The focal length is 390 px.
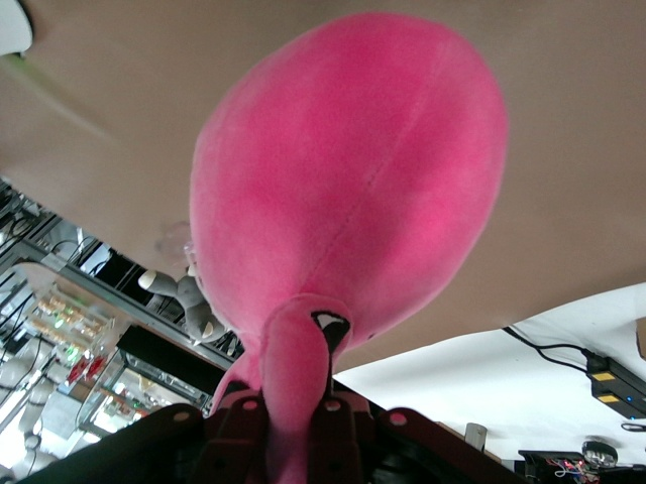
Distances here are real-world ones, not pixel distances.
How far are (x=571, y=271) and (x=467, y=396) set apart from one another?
607 mm

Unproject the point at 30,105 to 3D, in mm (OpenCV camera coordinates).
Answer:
(-590, -282, 775)

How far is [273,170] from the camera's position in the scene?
0.571ft

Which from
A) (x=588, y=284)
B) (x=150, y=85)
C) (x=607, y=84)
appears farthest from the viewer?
(x=150, y=85)

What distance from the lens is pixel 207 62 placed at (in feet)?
1.713

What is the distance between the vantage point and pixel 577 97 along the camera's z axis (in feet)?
1.242

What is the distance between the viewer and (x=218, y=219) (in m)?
0.177

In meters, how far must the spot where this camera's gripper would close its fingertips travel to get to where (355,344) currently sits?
0.031

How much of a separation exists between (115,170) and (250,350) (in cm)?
83.2

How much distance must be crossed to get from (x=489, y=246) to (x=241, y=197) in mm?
493

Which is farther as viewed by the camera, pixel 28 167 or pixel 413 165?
pixel 28 167

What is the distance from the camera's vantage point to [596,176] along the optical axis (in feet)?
1.419

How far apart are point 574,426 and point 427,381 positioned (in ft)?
1.147

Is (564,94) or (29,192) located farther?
(29,192)

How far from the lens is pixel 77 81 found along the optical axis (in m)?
0.659

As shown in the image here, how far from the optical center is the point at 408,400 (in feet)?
4.066

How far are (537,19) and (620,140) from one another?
15.3 cm

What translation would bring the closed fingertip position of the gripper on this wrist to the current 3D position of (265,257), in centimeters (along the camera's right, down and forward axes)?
(-1.5, -5.7, 0.3)

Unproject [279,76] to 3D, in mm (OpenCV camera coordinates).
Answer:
(-23, -83, 189)

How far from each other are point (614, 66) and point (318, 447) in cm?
41.9

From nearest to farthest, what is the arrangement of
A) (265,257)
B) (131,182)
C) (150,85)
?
(265,257), (150,85), (131,182)

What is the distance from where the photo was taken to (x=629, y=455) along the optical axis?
3.060ft

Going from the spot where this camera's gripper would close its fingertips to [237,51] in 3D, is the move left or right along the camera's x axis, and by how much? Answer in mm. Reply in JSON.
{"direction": "left", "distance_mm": 102}

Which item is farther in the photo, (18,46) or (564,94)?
(18,46)

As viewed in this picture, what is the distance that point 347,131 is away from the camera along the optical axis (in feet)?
0.578

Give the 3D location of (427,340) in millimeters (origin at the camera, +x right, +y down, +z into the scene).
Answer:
(229, 213, 882)

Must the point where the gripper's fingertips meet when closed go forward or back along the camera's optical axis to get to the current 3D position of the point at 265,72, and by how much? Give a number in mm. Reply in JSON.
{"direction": "forward", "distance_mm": 32}
